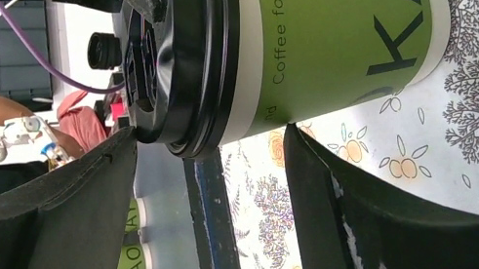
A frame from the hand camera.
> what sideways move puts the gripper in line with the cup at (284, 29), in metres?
0.022 to the right
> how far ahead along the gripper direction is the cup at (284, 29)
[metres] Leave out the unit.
0.008
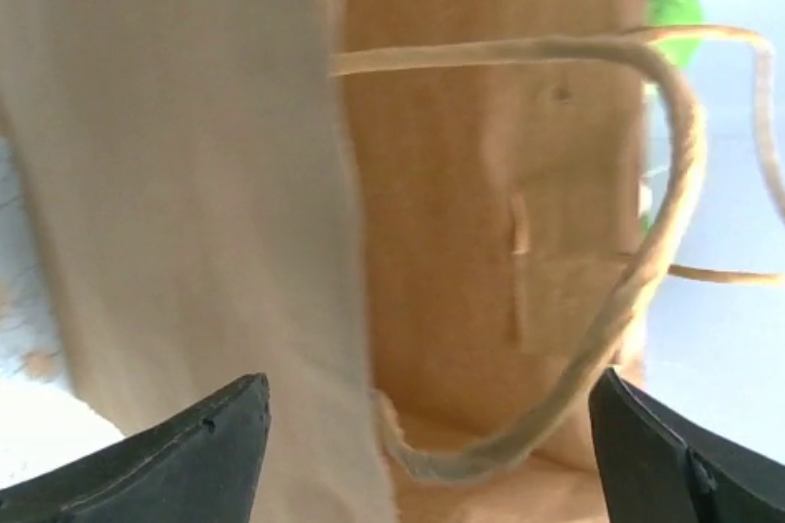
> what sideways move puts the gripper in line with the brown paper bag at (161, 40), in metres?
0.080 to the left
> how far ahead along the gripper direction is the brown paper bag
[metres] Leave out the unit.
0.100
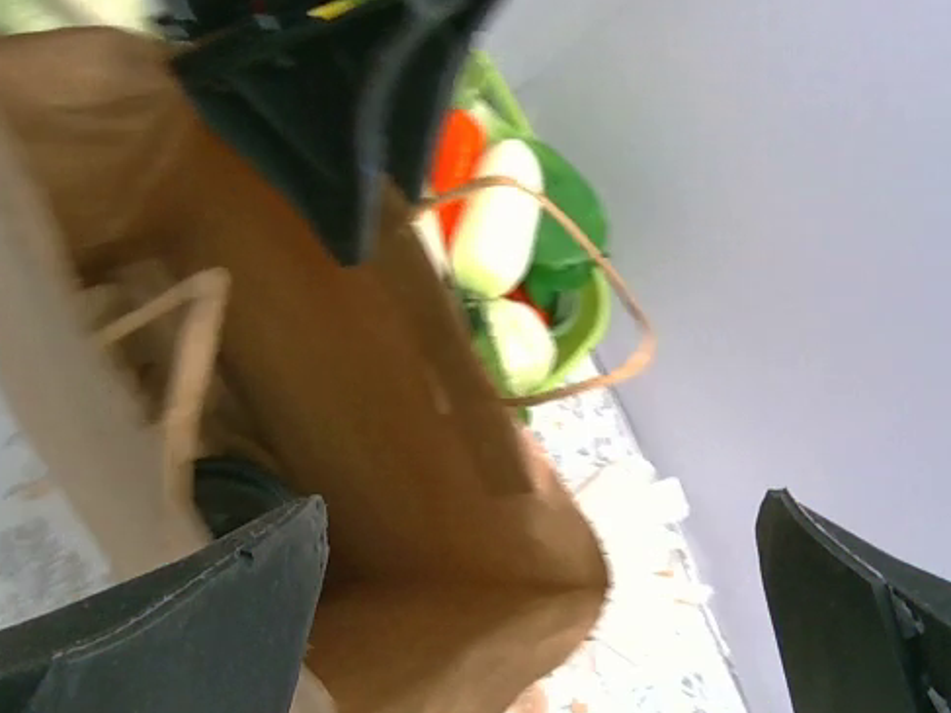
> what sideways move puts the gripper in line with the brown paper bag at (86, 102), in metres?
0.151 to the left
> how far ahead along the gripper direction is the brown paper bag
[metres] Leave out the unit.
0.156
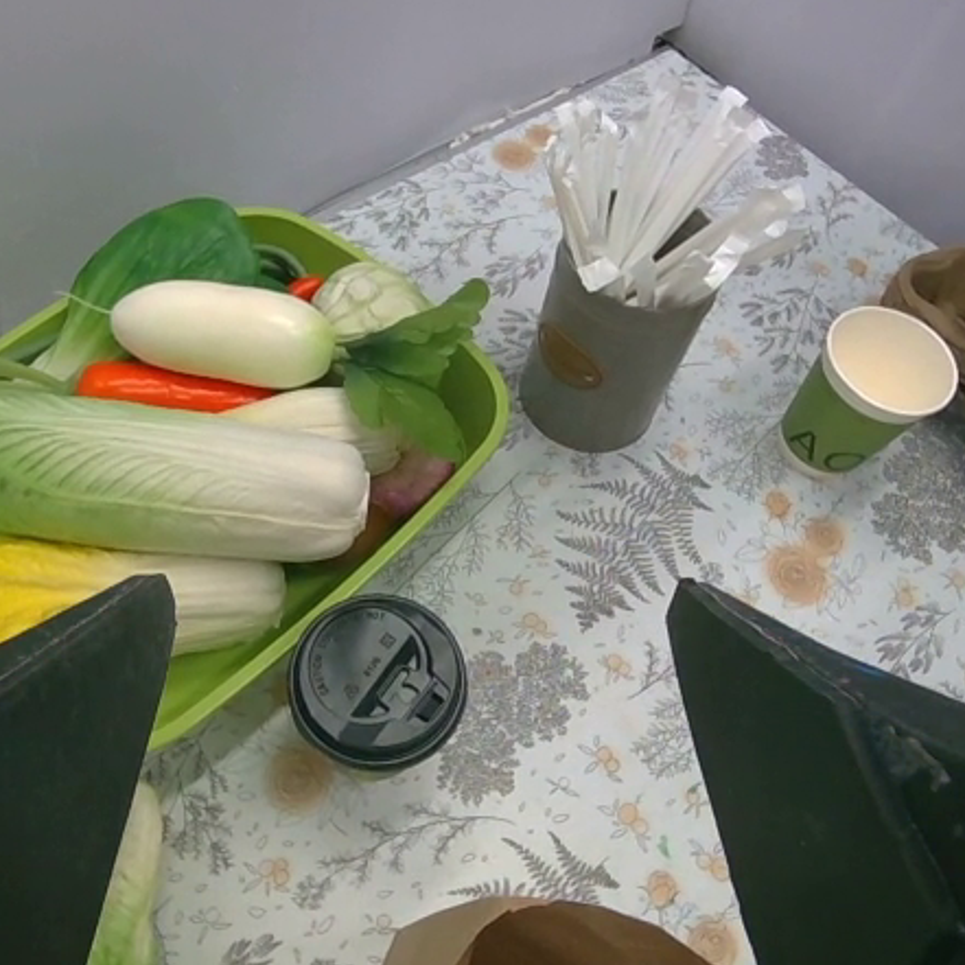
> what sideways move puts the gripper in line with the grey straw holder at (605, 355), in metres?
0.111 to the right
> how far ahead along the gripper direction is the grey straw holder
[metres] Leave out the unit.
0.336
